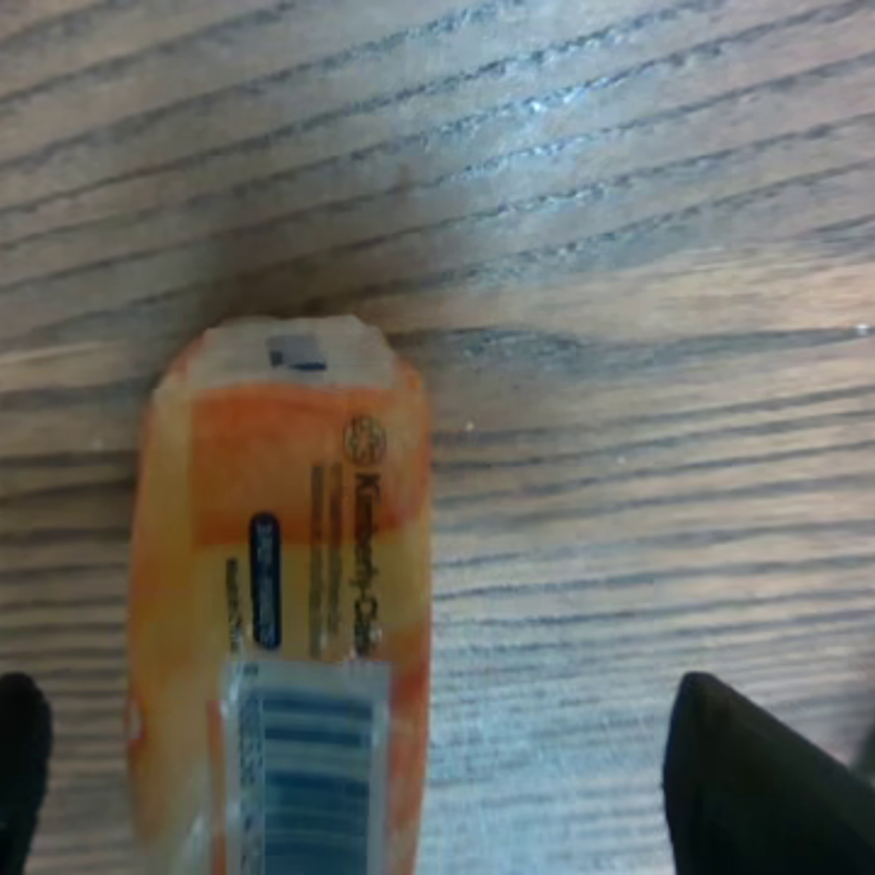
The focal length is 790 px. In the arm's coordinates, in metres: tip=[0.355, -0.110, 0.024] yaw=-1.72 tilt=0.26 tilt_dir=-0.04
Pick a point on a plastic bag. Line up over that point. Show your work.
Plastic bag: pixel (280, 521)
Spot straight below the gripper: (337, 718)
Gap right in the image ≈ -0.005 m
Gap up in the image ≈ 0.031 m
Image right, in the arm's axes = (cos(yaw), sin(yaw)) = (cos(-1.72), sin(-1.72)) = (-0.149, -0.989)
Image up, in the arm's axes = (-sin(yaw), cos(yaw)) = (0.989, -0.149)
Move = gap right × image right + gap up × image up = -0.005 × (-0.149, -0.989) + 0.031 × (0.989, -0.149) = (0.031, 0.000) m
New position = tip + move = (0.355, -0.110) + (0.031, 0.000) = (0.386, -0.110) m
Length of the move = √(0.031² + 0.000²) = 0.031 m
Lined up already (within 0.02 m)? 0.031 ≥ 0.02, so no
